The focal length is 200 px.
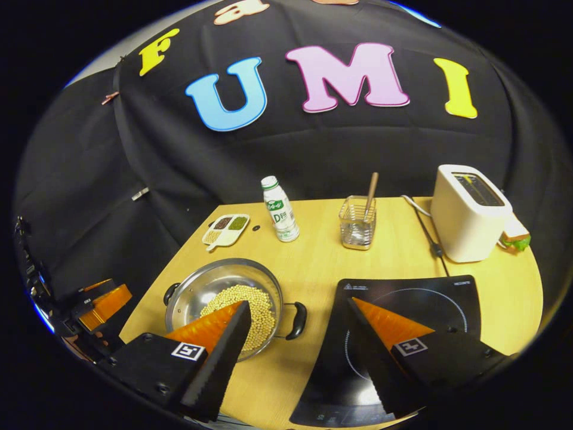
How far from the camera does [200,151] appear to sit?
728 mm

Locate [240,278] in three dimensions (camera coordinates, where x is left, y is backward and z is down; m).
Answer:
(0.112, -0.434, 0.173)

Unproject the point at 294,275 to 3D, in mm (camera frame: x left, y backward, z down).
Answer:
(-19, -452, 167)

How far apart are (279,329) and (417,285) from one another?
11.26 inches

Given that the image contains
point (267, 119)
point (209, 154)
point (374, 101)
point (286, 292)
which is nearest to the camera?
point (286, 292)

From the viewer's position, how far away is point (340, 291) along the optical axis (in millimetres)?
320

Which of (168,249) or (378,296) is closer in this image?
(378,296)

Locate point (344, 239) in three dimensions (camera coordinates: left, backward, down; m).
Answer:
(-0.145, -0.462, 0.068)

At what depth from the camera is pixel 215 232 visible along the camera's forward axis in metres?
0.699

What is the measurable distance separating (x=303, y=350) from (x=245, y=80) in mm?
899

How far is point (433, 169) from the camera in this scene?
0.594 meters

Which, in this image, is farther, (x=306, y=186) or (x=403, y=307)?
(x=306, y=186)

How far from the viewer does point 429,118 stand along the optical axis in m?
0.475

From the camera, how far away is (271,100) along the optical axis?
1.924ft

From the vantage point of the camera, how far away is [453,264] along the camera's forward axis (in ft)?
0.993

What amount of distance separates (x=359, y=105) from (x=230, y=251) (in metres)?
0.726

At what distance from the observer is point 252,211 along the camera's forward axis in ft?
2.576

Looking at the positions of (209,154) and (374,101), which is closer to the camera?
(374,101)

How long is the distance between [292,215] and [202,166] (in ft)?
1.712

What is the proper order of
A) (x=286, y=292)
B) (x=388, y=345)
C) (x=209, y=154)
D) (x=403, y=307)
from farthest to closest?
1. (x=209, y=154)
2. (x=286, y=292)
3. (x=403, y=307)
4. (x=388, y=345)

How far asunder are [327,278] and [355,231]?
0.461 feet

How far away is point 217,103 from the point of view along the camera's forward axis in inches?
23.06

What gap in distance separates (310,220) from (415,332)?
553mm
